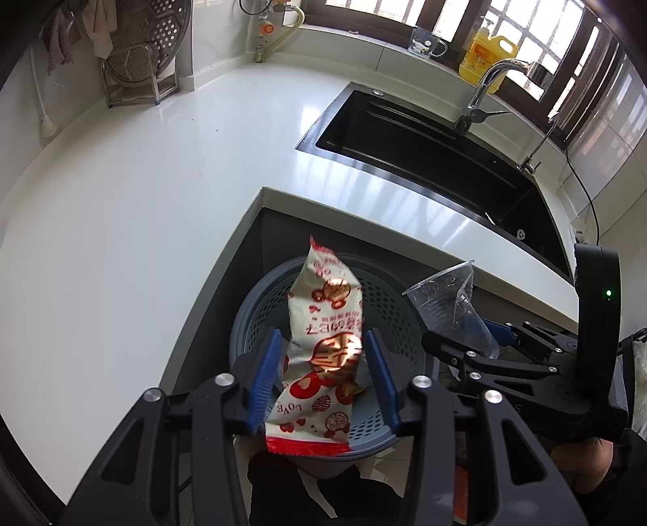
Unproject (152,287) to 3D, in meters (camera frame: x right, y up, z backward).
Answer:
(-0.167, -0.016, -0.199)

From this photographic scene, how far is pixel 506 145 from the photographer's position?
0.563 metres

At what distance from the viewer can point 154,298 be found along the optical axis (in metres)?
0.195

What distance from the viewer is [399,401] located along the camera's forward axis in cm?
6.9

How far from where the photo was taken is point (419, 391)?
69mm

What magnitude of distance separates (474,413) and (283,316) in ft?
1.234

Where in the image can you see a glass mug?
(425, 42)

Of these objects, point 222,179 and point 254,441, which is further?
point 254,441

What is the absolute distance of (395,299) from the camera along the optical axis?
354mm

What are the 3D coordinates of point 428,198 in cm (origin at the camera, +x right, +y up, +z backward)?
(15.7, 11.0, -33.7)

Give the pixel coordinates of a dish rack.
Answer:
(141, 68)

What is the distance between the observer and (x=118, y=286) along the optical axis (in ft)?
0.623

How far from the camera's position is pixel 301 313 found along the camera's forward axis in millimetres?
121

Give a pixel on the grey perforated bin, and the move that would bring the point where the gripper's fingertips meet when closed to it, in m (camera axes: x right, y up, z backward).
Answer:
(400, 311), offset (0.116, -0.026, -0.226)

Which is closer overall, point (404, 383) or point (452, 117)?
point (404, 383)

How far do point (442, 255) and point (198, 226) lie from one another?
297 mm

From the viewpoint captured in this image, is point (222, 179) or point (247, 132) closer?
point (222, 179)

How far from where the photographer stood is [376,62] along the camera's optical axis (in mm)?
527

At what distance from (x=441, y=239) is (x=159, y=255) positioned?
337 millimetres

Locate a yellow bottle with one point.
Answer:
(489, 56)

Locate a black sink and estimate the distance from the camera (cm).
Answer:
(425, 153), 62.1 cm

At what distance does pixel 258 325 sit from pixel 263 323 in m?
0.027
